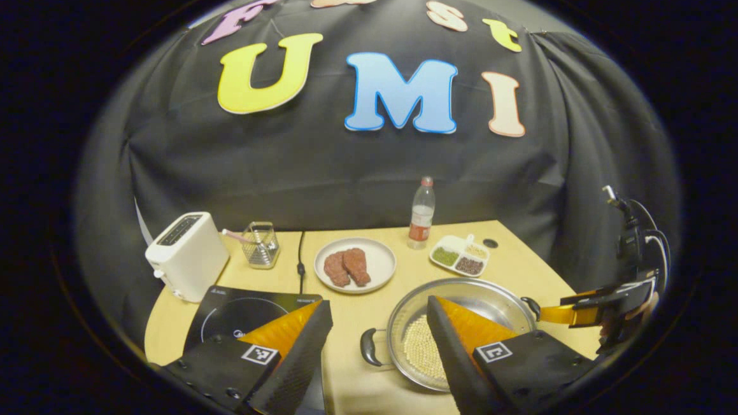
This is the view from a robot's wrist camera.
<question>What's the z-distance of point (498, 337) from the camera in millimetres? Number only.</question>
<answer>72</answer>
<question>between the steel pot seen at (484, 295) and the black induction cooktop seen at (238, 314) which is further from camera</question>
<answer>steel pot</answer>
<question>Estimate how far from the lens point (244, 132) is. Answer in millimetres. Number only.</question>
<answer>492</answer>
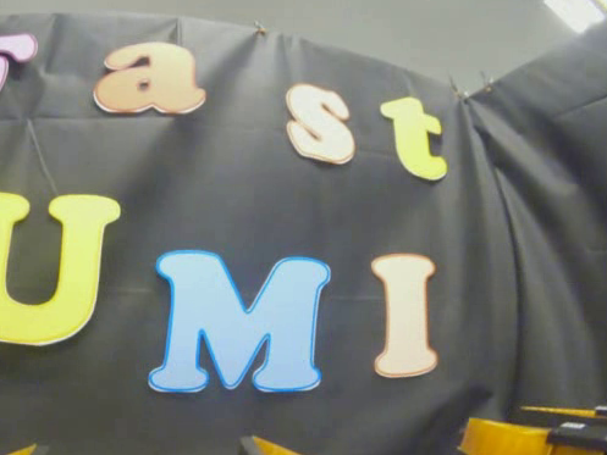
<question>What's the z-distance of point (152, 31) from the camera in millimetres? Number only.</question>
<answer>922</answer>
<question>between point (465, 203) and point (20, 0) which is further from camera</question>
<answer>point (20, 0)</answer>
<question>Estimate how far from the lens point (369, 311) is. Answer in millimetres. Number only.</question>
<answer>864</answer>
